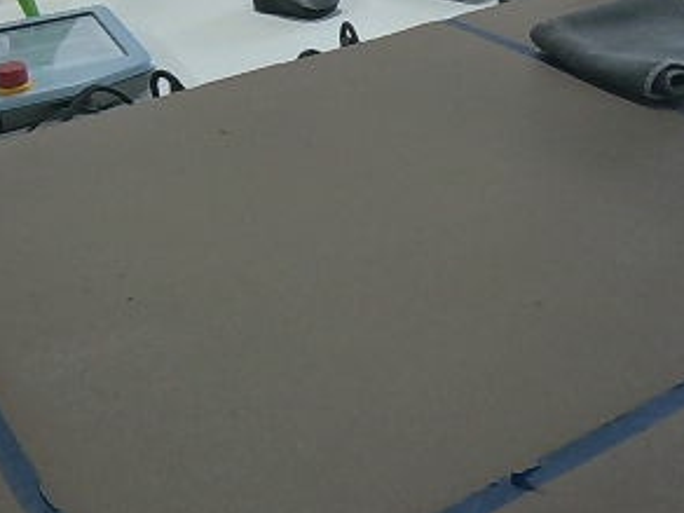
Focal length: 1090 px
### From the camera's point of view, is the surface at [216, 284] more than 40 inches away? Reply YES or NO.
NO

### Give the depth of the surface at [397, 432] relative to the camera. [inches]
14.9 inches

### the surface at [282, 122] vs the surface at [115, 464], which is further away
the surface at [282, 122]

